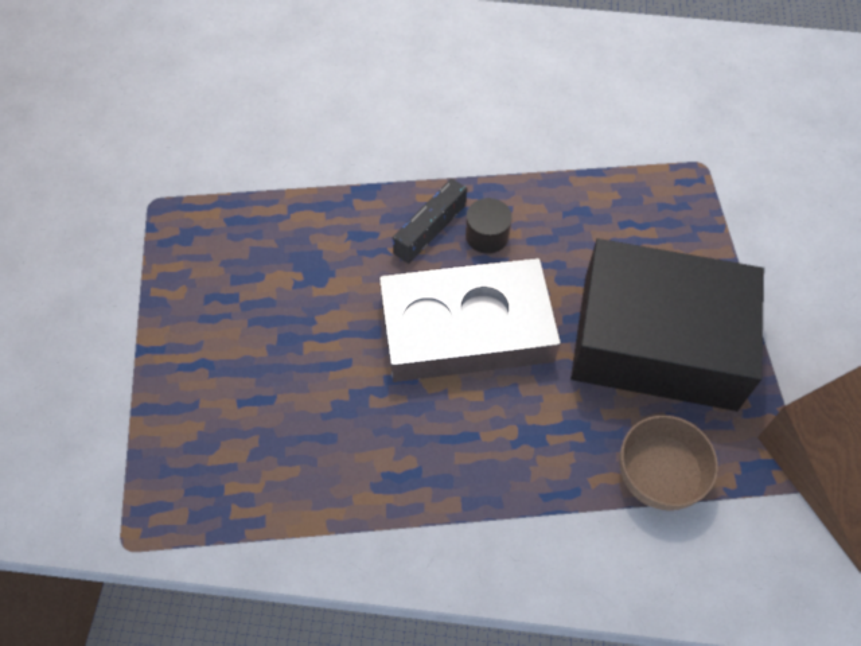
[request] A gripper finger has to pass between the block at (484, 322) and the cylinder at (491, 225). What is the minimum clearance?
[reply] 0.04 m
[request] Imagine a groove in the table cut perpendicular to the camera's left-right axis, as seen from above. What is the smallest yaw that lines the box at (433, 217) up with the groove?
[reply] 37 degrees
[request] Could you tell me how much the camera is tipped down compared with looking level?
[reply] 60 degrees
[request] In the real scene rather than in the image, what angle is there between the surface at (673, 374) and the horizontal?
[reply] 90 degrees
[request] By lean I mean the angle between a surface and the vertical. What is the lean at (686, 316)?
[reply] 90 degrees
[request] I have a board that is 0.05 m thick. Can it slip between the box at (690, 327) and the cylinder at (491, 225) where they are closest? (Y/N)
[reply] Y
